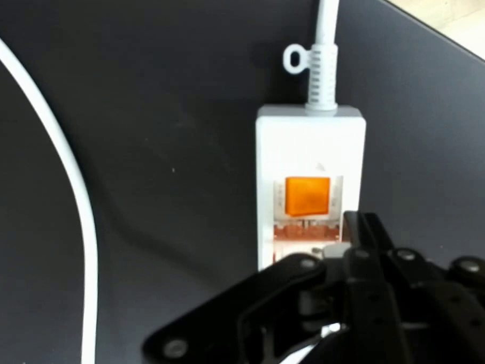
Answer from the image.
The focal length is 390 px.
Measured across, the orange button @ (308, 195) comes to 2cm.
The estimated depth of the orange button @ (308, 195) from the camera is 18cm.
